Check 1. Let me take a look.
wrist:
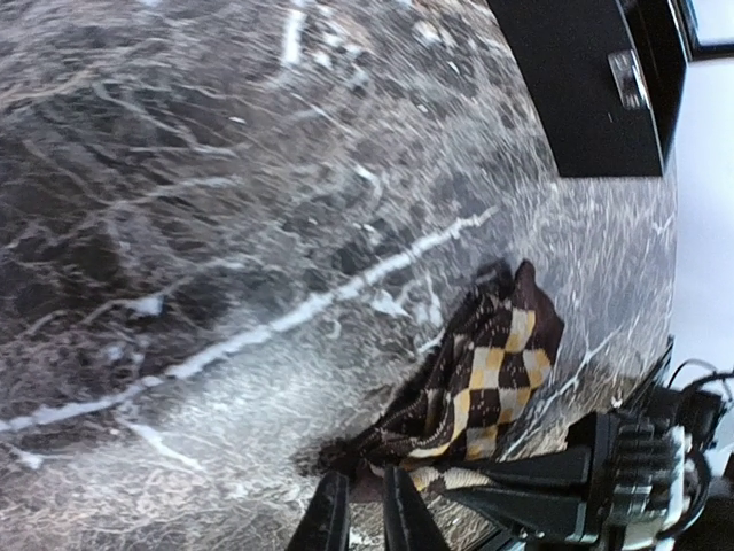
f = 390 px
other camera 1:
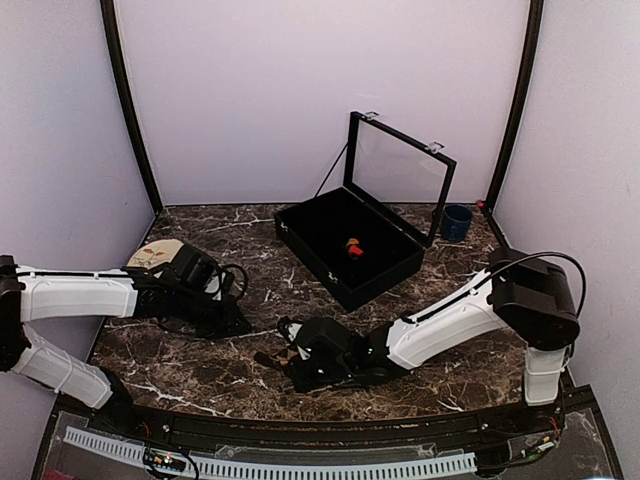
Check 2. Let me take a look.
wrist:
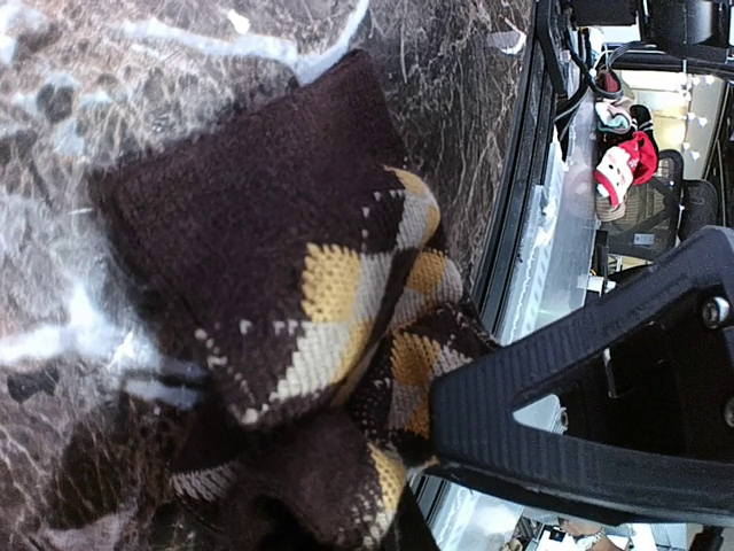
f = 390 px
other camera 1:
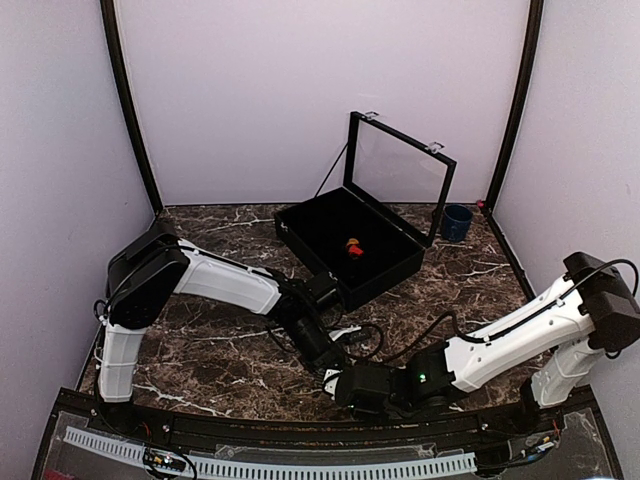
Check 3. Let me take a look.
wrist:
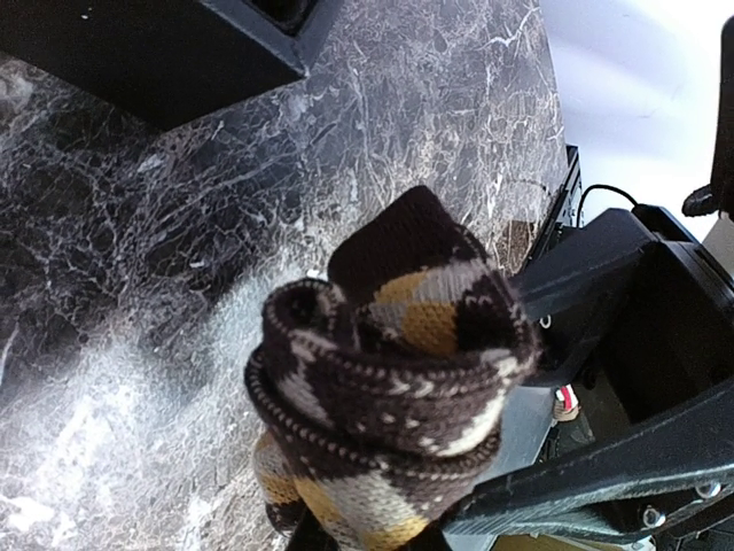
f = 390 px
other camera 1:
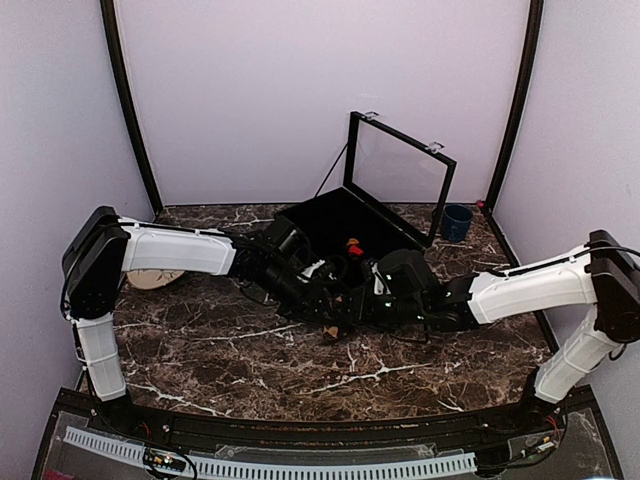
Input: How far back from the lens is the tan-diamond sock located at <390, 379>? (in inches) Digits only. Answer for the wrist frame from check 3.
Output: 1.9
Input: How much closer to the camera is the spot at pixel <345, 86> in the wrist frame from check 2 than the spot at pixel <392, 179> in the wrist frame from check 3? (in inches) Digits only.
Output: 5.1
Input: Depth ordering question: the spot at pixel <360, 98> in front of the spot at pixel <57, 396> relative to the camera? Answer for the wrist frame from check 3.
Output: no
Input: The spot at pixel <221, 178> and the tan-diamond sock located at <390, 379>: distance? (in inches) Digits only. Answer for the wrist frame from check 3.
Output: 4.6
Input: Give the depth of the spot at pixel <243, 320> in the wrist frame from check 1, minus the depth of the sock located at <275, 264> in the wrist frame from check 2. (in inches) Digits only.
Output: 3.0
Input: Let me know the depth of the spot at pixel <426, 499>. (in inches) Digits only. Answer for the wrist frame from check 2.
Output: 6.5
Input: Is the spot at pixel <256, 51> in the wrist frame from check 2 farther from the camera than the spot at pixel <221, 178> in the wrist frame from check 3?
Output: no
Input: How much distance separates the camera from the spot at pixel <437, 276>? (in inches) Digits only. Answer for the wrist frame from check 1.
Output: 7.2
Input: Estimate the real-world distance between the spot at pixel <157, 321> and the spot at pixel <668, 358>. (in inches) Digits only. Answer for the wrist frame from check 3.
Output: 6.5
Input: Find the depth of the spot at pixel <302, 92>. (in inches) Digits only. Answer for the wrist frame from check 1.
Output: 5.3
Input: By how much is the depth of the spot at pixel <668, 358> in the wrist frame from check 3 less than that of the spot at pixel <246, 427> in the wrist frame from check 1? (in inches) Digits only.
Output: 1.9
